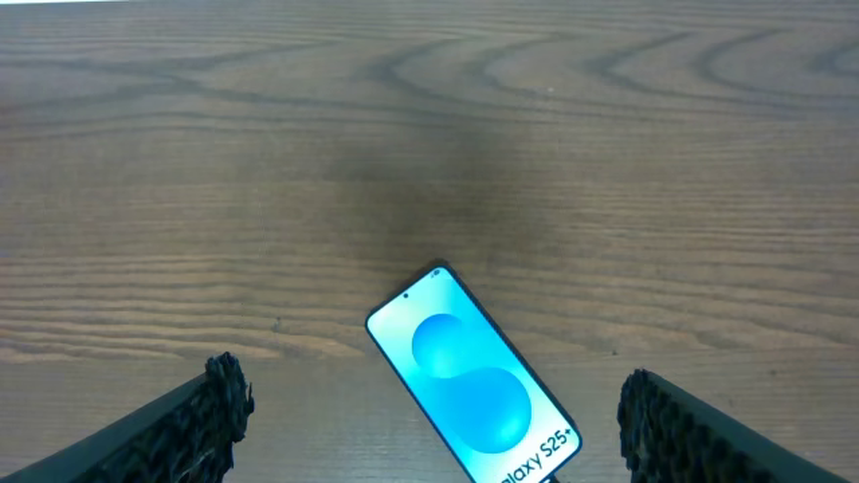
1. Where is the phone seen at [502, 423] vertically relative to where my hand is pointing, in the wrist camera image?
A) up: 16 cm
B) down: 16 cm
B
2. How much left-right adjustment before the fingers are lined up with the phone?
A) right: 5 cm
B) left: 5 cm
A
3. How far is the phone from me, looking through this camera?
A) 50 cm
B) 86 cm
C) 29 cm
C
